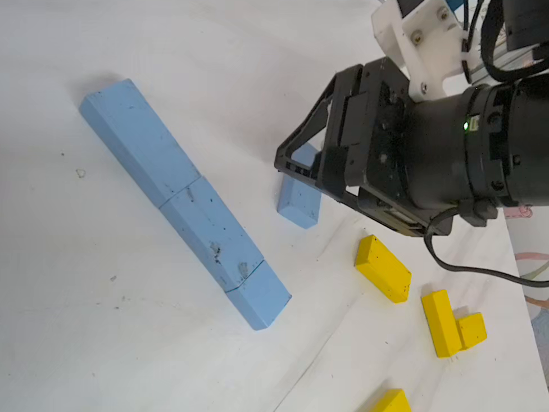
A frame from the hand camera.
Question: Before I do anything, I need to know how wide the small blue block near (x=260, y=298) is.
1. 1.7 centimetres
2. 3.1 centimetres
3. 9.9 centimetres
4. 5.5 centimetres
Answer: 2

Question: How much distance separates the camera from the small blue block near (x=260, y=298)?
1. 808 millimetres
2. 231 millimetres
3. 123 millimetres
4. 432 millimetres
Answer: 2

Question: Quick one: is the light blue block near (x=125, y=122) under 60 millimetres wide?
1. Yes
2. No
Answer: 1

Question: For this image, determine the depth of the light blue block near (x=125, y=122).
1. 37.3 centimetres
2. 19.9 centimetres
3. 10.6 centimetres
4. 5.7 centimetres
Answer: 2

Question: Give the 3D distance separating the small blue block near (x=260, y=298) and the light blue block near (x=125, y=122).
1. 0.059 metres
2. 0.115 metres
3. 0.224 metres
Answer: 2

